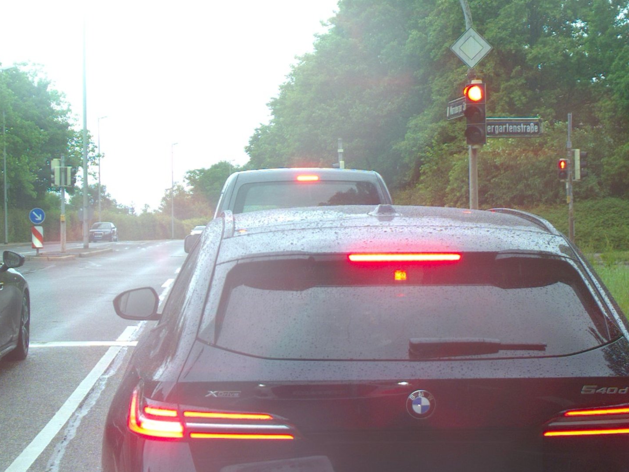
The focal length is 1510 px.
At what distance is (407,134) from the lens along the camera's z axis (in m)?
65.7

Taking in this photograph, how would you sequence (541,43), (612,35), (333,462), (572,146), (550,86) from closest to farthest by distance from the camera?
(333,462)
(572,146)
(612,35)
(550,86)
(541,43)

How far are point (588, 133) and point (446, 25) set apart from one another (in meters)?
12.4

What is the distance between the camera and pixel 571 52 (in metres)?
58.6

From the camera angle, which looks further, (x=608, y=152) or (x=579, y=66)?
(x=579, y=66)

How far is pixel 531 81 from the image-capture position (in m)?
57.7

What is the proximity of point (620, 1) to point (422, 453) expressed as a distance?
165 feet

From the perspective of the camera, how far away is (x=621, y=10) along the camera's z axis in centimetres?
5313

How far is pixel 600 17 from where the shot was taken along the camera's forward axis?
59.2 m

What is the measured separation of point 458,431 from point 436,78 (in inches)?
2550

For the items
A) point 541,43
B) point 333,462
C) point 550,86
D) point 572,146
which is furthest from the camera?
point 541,43

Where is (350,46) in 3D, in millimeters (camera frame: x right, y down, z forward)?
(1674, -8825, 70617)

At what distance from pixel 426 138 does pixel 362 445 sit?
54583mm

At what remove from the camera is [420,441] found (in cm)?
419

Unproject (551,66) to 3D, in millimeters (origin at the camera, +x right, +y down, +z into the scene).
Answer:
(9061, -6449, 57882)

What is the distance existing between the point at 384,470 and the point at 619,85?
181 feet

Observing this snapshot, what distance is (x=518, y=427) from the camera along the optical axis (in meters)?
4.19

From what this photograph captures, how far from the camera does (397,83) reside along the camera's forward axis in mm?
65721

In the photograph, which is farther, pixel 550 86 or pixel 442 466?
pixel 550 86

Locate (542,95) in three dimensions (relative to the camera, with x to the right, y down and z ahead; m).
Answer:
(8.67, -5.31, 57.64)

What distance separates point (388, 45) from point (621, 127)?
16.6 m

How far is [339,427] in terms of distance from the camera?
419cm

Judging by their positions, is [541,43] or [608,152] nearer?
[608,152]
